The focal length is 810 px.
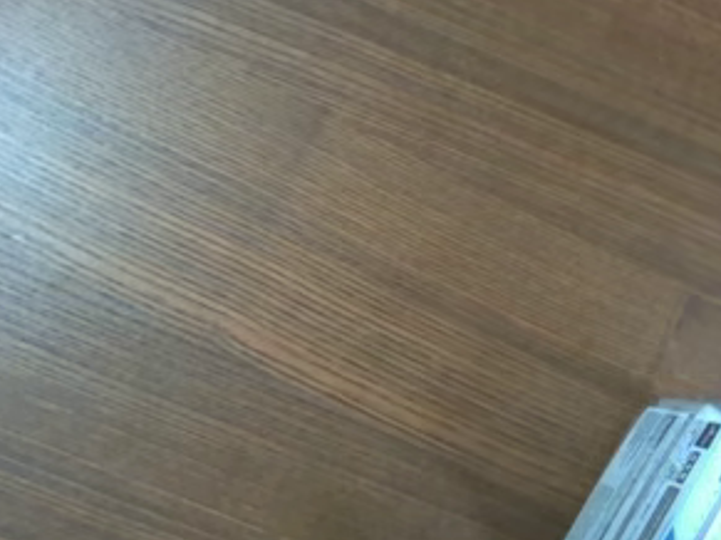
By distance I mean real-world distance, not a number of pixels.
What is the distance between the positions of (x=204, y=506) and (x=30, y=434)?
0.07 meters

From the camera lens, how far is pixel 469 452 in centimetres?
31.1

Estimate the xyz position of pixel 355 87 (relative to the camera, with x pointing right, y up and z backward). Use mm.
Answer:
(-2, 72, -316)

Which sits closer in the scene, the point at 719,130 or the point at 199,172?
the point at 199,172

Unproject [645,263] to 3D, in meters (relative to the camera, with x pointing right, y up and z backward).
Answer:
(0.114, 0.003, -0.326)

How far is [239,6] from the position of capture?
0.31 metres

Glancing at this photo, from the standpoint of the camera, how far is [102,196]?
0.30 metres

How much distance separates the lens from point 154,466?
29.6cm

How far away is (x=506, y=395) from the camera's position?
31.5 cm

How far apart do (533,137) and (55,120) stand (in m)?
0.19

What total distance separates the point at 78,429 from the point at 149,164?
0.10 meters

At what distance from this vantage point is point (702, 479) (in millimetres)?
225

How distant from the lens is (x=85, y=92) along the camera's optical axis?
0.30 metres

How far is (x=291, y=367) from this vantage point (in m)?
0.30

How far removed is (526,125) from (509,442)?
4.95 inches

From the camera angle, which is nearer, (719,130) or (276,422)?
(276,422)

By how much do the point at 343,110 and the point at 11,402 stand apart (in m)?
0.17

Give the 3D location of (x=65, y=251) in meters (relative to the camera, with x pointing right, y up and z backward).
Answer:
(-0.110, 0.007, -0.298)

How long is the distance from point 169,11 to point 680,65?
0.21m

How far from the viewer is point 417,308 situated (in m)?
0.31

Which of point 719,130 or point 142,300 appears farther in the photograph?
point 719,130
